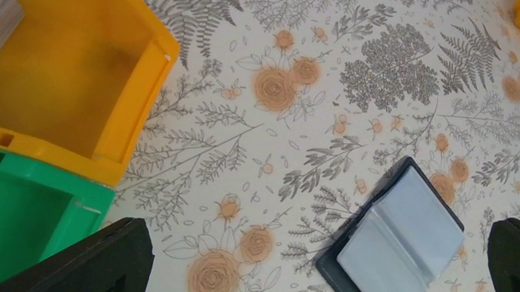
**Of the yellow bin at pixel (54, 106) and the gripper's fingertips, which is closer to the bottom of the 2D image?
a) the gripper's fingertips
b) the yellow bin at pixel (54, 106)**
a) the gripper's fingertips

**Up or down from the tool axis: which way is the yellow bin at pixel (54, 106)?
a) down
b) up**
a) down

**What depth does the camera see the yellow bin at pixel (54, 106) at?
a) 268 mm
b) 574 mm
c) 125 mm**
a) 268 mm

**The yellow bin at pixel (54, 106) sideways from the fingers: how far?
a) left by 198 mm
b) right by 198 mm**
a) left by 198 mm

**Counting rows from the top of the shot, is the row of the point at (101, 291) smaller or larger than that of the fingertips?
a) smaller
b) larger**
b) larger

